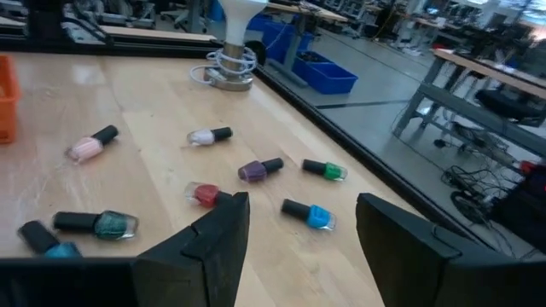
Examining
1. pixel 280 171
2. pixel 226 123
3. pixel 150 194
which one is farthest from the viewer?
pixel 226 123

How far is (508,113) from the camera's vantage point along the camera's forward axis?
2366 millimetres

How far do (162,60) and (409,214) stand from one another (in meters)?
0.60

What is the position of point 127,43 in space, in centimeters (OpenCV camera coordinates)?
(-29.2, -21.9, 54.4)

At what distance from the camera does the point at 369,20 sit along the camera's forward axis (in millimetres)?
5499

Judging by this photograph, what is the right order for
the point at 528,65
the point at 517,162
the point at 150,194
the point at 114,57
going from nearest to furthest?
the point at 150,194 < the point at 114,57 < the point at 517,162 < the point at 528,65

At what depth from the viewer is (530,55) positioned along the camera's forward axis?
2434 mm

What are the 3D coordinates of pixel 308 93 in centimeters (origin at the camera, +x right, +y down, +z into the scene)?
(35.6, -63.7, 290.3)

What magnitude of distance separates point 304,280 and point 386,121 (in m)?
2.89

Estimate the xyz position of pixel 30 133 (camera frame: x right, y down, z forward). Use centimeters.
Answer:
(-27.6, -2.3, 30.8)

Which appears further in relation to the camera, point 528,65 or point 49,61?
point 528,65

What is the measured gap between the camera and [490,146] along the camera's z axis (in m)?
2.37

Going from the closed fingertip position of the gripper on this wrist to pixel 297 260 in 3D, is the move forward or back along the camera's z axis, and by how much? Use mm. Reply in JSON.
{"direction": "forward", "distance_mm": 156}

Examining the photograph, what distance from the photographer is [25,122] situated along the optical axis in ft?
1.05

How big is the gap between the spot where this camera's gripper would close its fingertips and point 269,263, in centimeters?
16.8

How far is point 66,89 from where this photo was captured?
0.39 meters

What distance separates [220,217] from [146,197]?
230 mm

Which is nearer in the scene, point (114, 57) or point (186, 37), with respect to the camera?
point (114, 57)

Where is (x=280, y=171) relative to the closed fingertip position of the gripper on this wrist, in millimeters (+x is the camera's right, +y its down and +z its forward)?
(-3, 5, 259)

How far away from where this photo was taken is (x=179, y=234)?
0.07 meters

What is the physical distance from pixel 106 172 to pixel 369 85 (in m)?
3.82

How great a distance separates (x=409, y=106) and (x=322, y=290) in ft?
8.75

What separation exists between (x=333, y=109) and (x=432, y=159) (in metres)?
1.00

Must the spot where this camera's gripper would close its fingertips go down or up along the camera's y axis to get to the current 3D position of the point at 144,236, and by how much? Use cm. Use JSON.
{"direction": "down", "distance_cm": 5.5}

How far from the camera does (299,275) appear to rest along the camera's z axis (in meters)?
0.25

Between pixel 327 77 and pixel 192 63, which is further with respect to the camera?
pixel 327 77

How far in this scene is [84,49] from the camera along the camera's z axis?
1.613ft
